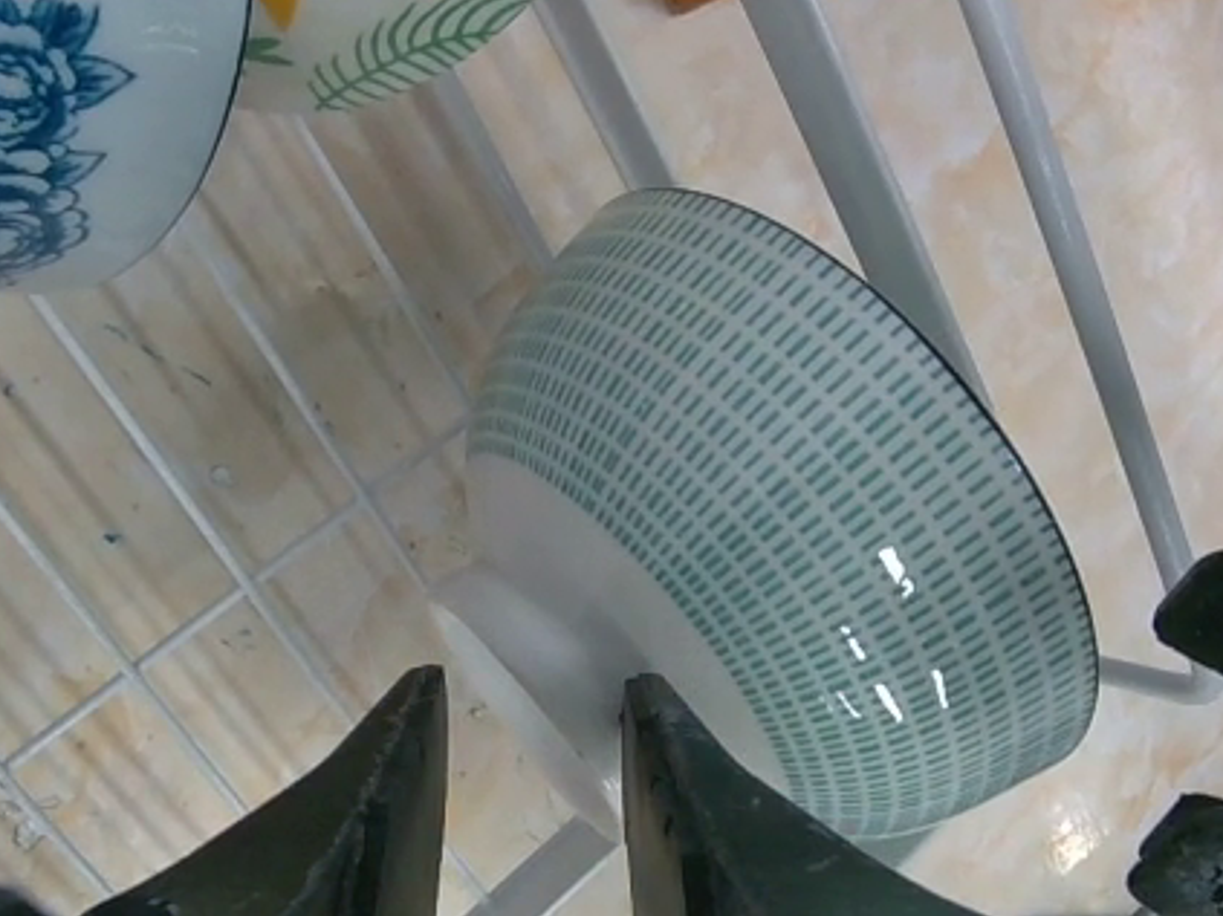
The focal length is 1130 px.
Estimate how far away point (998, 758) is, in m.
0.146
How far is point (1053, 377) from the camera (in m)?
0.342
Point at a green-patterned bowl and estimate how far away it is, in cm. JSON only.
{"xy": [741, 492], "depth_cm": 13.8}
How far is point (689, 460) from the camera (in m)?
0.141
